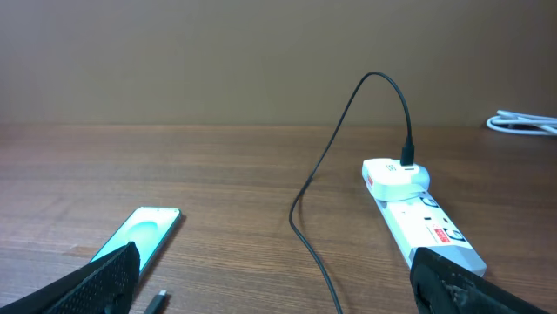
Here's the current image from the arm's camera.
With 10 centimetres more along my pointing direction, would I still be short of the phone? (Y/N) Y
